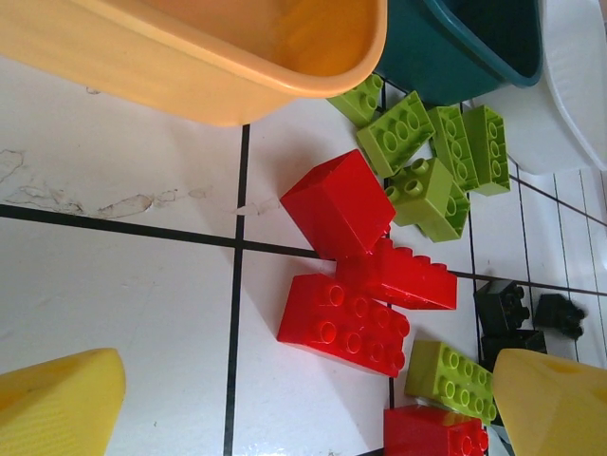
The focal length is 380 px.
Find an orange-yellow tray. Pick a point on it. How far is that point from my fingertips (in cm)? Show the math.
Where the fingertips would meet: at (307, 367), depth ~ 9.4 cm
Orange-yellow tray: at (237, 85), depth ~ 11.6 cm
Ahead = object depth - fingertip depth = 11.6 - 9.4 = 2.2 cm
Right of the fingertips ~ -2.1 cm
Down from the fingertips ~ -7.9 cm
Total distance = sqrt(ahead**2 + right**2 + down**2) = sqrt(2.2**2 + (-2.1)**2 + (-7.9)**2) = 8.5 cm
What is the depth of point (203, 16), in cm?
16.5
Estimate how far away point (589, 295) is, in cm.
44.1
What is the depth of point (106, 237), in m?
0.132
